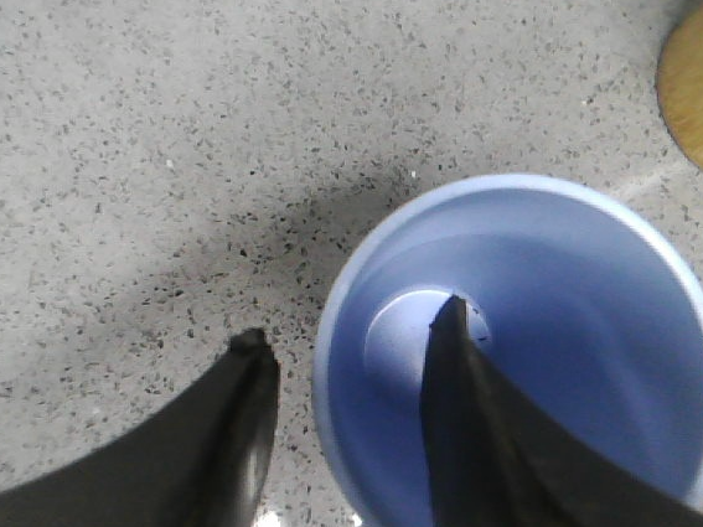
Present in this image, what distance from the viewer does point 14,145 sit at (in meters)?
0.221

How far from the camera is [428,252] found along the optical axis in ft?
0.579

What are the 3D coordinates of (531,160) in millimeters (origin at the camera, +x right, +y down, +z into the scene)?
(68, -39, 227)

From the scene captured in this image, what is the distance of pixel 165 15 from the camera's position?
0.228 m

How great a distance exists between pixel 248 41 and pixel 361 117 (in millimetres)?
52

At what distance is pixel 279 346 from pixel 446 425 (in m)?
0.115

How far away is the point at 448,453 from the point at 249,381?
3.7cm

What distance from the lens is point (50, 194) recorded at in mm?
219

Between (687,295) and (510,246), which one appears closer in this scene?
(687,295)

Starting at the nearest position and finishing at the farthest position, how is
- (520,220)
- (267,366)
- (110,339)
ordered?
(267,366)
(520,220)
(110,339)

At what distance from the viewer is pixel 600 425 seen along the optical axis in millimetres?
146

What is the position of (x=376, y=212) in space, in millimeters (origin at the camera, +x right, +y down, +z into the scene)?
(9, -19, 223)

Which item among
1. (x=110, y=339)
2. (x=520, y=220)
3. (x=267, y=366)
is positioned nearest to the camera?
(x=267, y=366)

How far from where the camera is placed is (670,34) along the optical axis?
234 millimetres

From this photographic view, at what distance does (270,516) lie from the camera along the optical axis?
0.210 meters

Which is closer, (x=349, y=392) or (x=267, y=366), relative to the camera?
(x=267, y=366)

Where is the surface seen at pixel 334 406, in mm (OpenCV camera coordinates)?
(-3, 26, 114)

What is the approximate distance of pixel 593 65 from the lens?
0.232m

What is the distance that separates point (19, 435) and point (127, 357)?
4.2 centimetres

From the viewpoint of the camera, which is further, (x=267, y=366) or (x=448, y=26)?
(x=448, y=26)

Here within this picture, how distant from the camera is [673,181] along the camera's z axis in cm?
22.9

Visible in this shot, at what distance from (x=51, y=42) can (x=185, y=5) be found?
5.1 cm

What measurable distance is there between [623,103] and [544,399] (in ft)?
0.414
